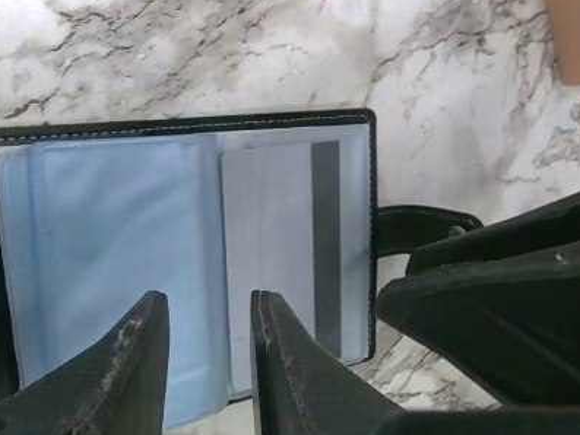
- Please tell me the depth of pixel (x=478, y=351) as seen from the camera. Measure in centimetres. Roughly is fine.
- 20 cm
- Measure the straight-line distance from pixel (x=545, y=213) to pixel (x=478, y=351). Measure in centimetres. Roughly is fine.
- 5 cm
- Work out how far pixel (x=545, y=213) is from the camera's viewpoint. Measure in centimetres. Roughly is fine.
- 21 cm
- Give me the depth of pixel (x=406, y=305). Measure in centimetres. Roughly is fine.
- 21 cm
